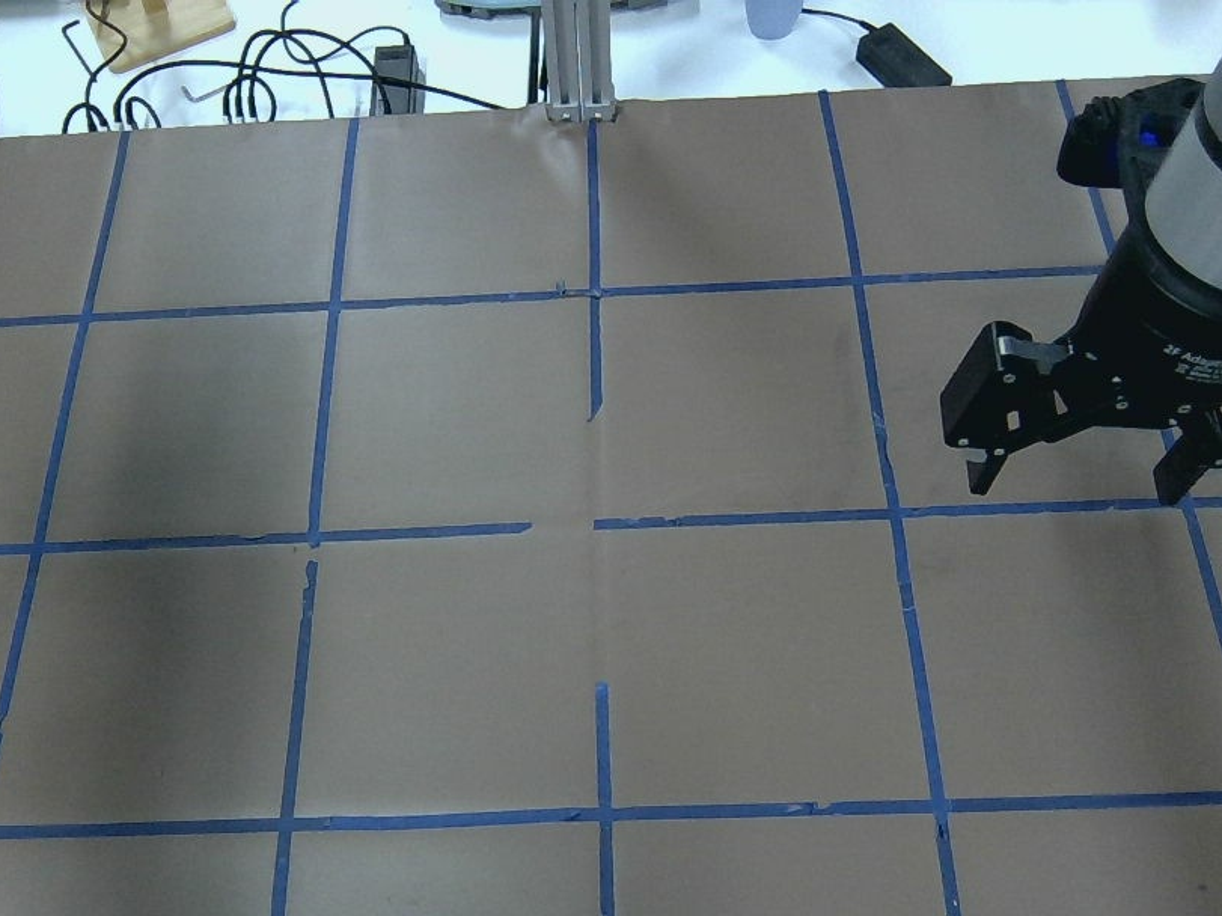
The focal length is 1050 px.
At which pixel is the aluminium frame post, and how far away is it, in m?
(579, 33), 0.973 m
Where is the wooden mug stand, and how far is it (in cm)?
(149, 27), 126.0 cm
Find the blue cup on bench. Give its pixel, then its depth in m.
(770, 20), 1.190 m
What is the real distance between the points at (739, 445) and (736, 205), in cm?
26.4
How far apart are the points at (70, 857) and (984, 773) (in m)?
0.690
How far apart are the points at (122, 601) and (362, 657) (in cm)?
21.3
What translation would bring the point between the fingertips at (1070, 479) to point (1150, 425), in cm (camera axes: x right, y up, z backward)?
0.5, 2.0, 6.4
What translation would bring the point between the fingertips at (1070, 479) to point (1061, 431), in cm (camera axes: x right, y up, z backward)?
-3.3, 1.8, 6.2
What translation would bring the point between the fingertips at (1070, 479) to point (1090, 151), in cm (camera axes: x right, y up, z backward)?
-3.7, 12.9, 9.7
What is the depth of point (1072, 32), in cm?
119.3
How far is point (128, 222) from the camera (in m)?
1.046
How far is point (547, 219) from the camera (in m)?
1.027
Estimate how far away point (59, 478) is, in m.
0.932
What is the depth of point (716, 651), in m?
0.835
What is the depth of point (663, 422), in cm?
92.0
